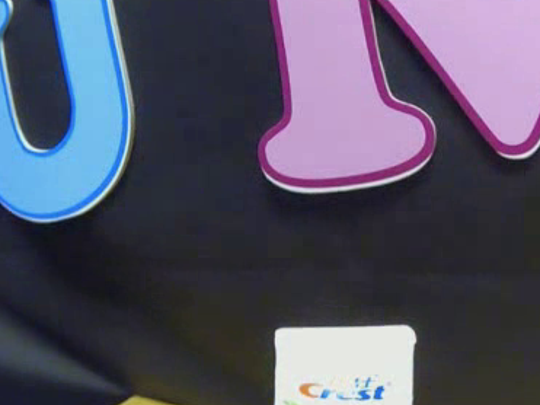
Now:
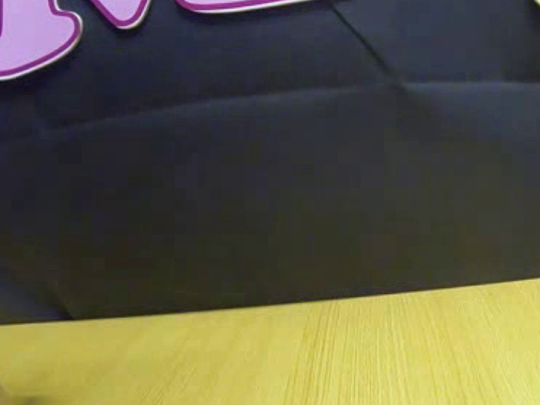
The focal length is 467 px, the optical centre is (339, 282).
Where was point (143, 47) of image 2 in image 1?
[525, 189]
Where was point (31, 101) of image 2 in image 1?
[340, 228]
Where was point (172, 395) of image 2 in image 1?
out of view
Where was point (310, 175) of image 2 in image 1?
out of view
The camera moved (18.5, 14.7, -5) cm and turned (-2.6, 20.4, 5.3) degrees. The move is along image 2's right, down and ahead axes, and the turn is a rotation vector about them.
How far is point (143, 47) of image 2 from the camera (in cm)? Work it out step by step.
In image 1: (525, 189)
Lens distortion: too large to triangulate
Depth ≈ 33.2 cm
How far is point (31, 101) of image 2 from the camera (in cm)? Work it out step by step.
In image 1: (340, 228)
Lens distortion: too large to triangulate
Depth ≈ 35.1 cm
